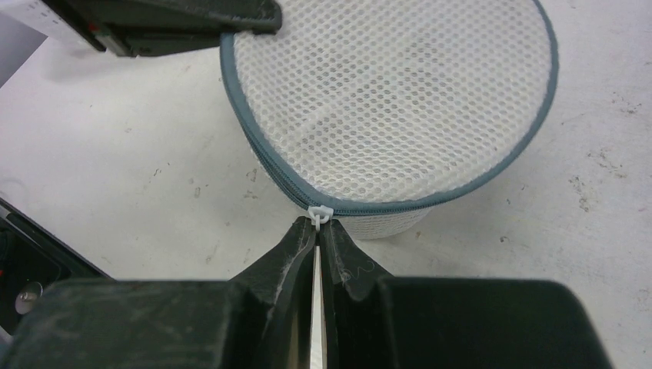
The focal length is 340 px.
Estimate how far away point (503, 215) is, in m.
0.26
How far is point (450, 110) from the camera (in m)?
0.16
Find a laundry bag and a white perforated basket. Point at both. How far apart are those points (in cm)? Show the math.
Laundry bag: pixel (390, 96), depth ≈ 15.6 cm
White perforated basket: pixel (32, 18), depth ≈ 40.1 cm
Offset in the image plane ≈ 41.7 cm
Depth offset = 40.1 - 15.6 = 24.5 cm
Straight-line distance = √(offset in the image plane² + depth offset²) = √(41.7² + 24.5²) = 48.4 cm
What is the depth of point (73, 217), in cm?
36.1
